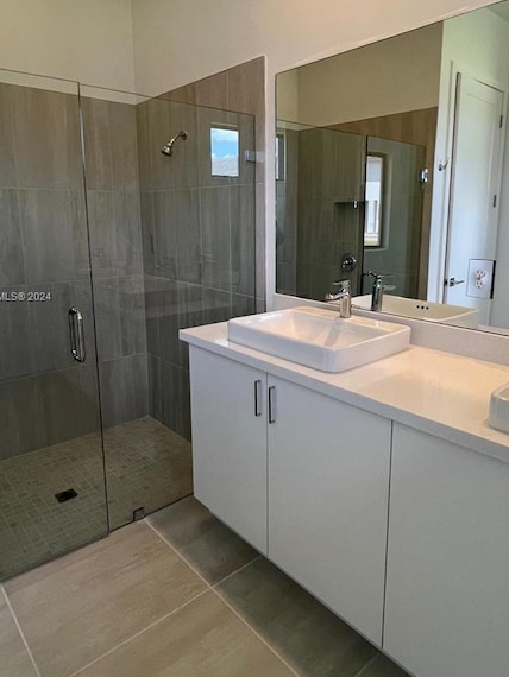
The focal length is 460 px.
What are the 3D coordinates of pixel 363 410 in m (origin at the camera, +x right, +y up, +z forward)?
(0.30, -0.19, 1.28)

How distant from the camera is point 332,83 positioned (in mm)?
1790

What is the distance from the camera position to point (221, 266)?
2.54 m

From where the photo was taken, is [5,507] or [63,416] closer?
[5,507]

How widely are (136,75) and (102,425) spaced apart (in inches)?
87.1

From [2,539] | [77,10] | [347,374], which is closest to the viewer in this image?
[347,374]

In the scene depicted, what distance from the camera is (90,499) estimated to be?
2399mm

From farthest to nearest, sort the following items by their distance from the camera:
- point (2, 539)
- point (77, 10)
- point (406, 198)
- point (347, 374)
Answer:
1. point (77, 10)
2. point (2, 539)
3. point (406, 198)
4. point (347, 374)

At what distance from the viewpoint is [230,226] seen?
2.42 metres

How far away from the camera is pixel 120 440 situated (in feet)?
9.78

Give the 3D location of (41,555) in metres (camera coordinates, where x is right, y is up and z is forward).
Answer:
(-0.88, -0.89, 2.06)

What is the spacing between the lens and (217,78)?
2281 mm

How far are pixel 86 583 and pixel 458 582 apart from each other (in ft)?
4.66

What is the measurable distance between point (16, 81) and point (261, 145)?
1.42 metres

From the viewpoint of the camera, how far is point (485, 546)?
3.51ft

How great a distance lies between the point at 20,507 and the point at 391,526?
6.15ft

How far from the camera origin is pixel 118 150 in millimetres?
2778

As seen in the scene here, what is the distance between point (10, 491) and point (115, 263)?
1.37m

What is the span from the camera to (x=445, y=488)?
1.12 metres

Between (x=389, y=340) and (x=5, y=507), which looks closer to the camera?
(x=389, y=340)

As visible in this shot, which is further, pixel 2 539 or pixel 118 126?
pixel 118 126

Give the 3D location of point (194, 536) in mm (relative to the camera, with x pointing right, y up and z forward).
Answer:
(-260, -866, 2154)

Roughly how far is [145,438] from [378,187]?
2.08 m
